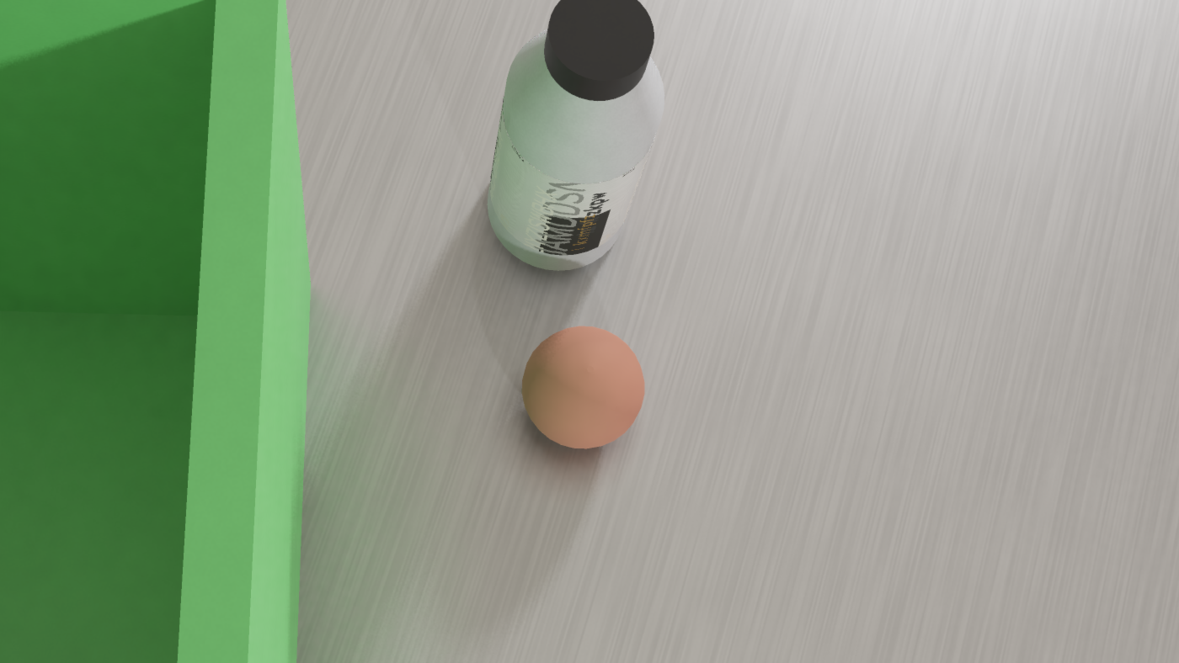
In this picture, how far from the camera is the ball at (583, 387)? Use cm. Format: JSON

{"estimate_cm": 56.3}

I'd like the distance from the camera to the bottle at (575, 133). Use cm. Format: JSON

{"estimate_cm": 52.4}

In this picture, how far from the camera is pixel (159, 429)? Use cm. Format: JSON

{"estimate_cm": 58.0}

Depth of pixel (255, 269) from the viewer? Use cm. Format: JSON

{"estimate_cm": 37.3}

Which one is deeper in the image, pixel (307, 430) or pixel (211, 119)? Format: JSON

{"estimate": "pixel (307, 430)"}

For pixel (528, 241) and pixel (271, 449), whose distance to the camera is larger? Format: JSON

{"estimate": "pixel (528, 241)"}

